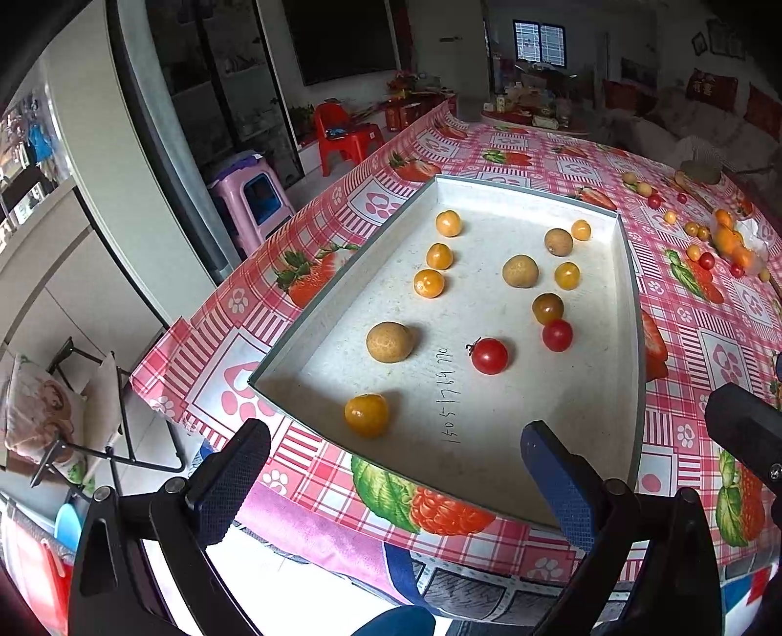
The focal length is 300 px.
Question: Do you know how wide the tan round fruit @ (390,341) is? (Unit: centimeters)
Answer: 2.9 centimeters

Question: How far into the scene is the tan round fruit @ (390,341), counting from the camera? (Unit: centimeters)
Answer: 17.6 centimeters

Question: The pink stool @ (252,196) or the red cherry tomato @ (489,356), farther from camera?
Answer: the pink stool

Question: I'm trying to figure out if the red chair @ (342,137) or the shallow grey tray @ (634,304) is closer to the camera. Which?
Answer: the shallow grey tray

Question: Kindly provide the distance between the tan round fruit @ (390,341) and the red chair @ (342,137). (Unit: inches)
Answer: 79.0 inches

